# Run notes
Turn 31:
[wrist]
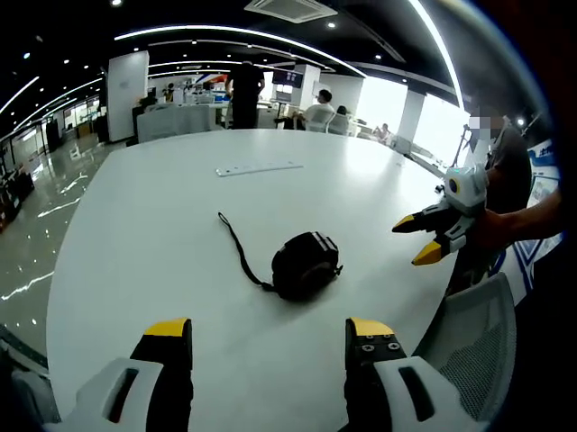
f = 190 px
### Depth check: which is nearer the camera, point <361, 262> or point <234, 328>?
point <234, 328>

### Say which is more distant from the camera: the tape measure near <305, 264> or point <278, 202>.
point <278, 202>

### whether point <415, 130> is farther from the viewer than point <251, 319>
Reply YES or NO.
YES.

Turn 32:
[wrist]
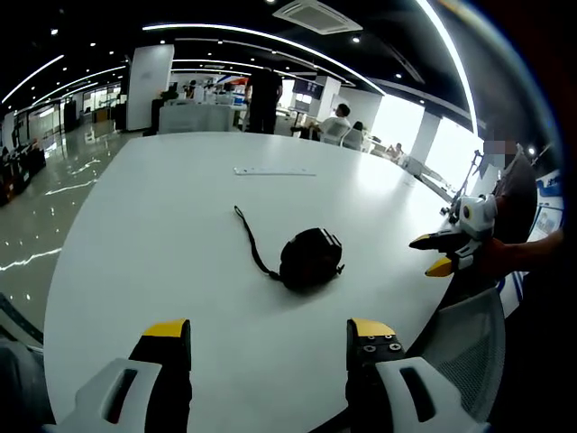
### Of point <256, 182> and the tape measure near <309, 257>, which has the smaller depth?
tape measure near <309, 257>

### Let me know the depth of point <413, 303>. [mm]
282

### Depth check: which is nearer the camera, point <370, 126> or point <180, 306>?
point <180, 306>

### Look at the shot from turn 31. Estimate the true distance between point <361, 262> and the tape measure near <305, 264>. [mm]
155

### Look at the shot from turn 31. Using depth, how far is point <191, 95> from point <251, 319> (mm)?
5121

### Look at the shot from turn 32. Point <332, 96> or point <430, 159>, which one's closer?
point <430, 159>

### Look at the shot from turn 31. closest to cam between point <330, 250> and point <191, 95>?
point <330, 250>

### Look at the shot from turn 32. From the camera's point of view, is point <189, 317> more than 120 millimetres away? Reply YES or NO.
YES.

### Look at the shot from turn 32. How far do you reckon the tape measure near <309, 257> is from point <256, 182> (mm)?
318

